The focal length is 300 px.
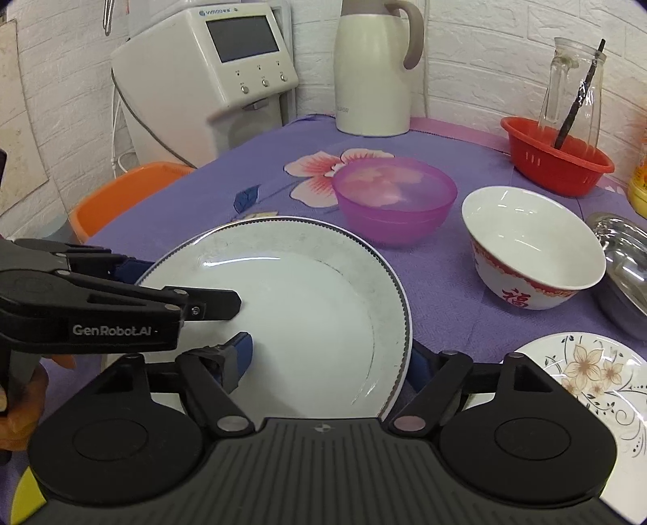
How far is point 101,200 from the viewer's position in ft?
1.83

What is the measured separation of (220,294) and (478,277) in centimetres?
17.6

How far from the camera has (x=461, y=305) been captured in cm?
18.7

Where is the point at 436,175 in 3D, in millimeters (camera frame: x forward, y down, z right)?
(242, -77, 96)

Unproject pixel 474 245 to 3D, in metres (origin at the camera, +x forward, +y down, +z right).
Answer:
(0.168, -0.012, 0.091)

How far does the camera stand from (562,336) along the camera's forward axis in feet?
0.40

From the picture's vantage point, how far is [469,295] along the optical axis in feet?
0.63

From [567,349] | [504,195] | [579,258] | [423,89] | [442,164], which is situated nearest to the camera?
[567,349]

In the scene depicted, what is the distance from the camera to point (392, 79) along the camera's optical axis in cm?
38.8

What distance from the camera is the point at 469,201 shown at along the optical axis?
0.19m

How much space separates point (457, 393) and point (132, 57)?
0.80 meters

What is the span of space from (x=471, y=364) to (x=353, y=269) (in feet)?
0.30

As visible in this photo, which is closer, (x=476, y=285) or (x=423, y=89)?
(x=476, y=285)

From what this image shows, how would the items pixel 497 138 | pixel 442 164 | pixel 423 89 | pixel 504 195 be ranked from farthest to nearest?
pixel 423 89
pixel 497 138
pixel 442 164
pixel 504 195

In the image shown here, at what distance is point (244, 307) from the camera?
165 mm

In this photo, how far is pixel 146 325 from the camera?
3.79 inches

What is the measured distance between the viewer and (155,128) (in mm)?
574

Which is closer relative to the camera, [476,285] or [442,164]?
[476,285]

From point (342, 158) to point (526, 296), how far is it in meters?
0.29

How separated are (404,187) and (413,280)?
109 millimetres

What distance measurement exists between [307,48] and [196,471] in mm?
692

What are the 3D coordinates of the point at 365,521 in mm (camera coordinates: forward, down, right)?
(32, 38, 6)

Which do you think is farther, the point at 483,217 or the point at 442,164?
the point at 442,164
